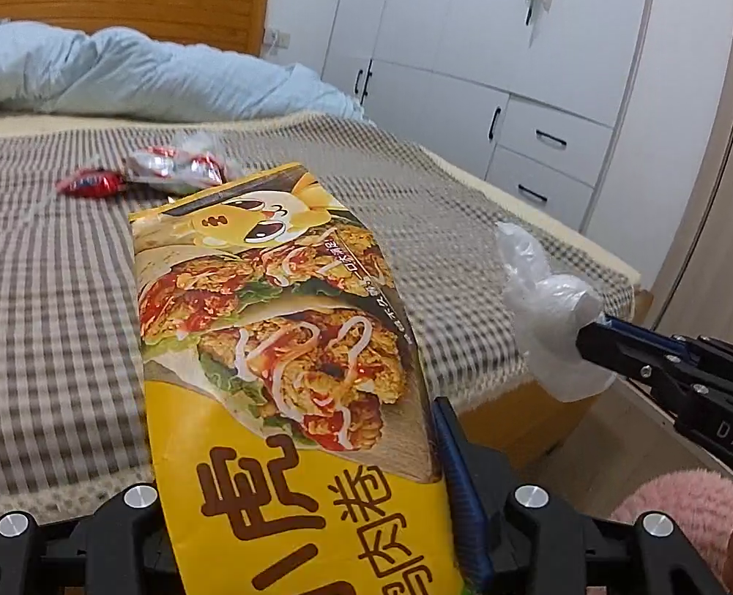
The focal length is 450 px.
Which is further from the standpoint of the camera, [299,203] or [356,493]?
[299,203]

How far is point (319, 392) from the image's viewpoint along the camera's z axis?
87 mm

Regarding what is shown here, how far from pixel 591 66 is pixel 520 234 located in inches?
53.31

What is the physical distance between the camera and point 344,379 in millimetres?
91

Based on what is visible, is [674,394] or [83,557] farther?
[674,394]

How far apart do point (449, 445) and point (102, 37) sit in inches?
46.75

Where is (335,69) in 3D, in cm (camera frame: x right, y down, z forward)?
(-15.5, -125.0, 224.4)

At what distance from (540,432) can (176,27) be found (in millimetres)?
2125

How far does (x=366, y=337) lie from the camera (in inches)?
3.87

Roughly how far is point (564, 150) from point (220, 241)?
148.4cm

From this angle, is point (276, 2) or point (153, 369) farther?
point (276, 2)

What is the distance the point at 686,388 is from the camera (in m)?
0.14

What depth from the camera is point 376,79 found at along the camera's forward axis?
200.0 cm

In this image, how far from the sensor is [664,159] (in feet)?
3.53

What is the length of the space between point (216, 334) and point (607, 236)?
143.7cm

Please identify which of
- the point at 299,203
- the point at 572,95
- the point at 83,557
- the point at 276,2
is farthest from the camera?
the point at 276,2

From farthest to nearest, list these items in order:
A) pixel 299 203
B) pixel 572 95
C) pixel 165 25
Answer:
pixel 165 25 → pixel 572 95 → pixel 299 203

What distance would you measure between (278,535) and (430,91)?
1929 millimetres

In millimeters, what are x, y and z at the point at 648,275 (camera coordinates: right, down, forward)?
(858, -66, 1175)

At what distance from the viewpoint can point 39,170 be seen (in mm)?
488

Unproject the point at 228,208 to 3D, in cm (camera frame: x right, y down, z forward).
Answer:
(-3.9, -2.5, 12.2)

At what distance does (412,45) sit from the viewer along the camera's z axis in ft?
5.84

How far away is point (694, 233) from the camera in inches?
40.87
